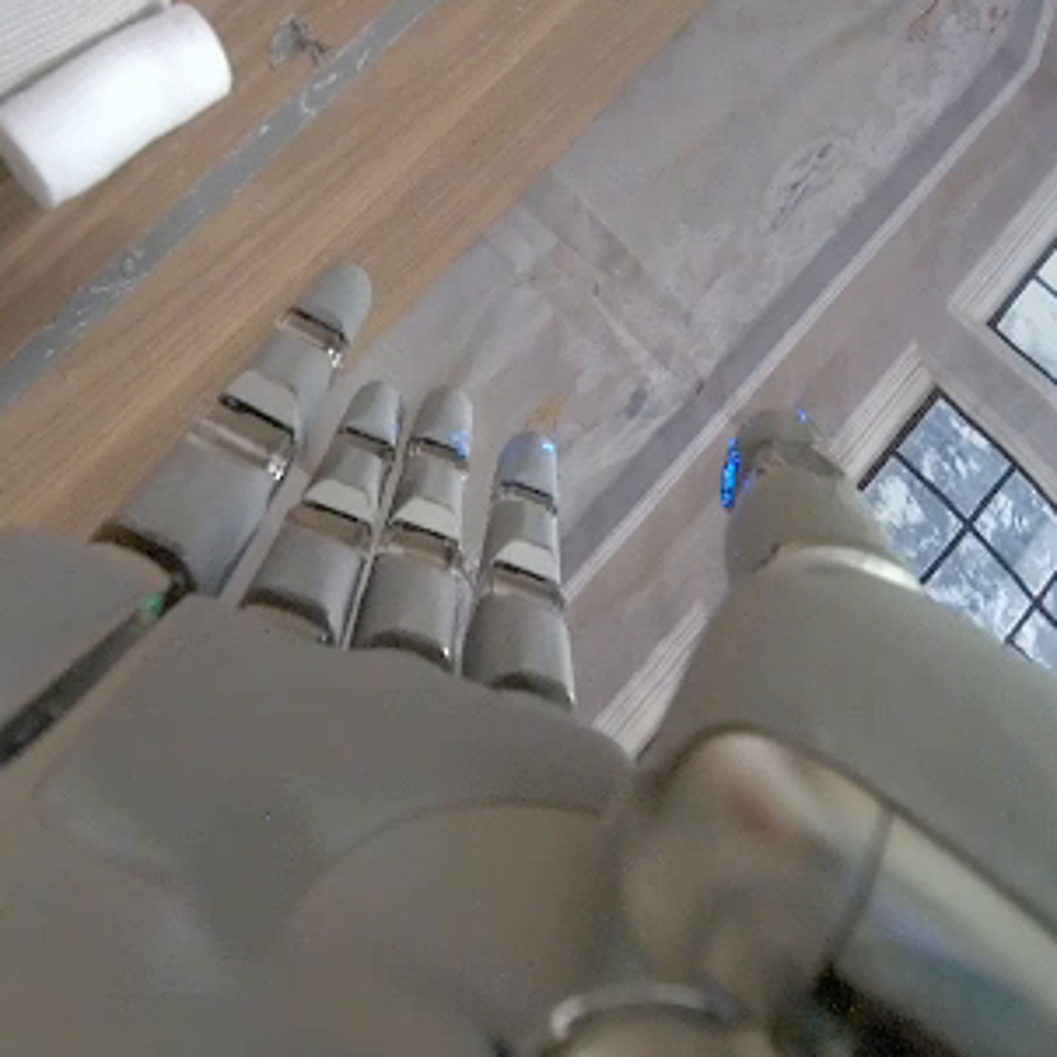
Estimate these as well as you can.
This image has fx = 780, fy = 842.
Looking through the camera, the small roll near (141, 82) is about 182 millimeters away.
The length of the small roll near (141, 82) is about 54 millimeters.
